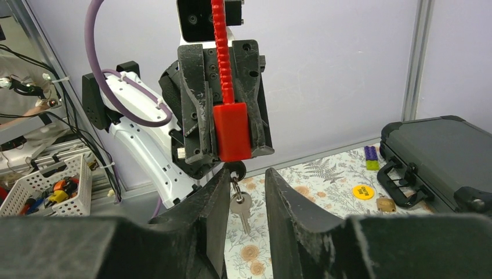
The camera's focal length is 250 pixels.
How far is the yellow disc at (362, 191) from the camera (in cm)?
60.7
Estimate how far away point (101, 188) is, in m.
0.845
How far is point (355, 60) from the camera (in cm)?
77.6
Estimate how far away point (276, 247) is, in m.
0.087
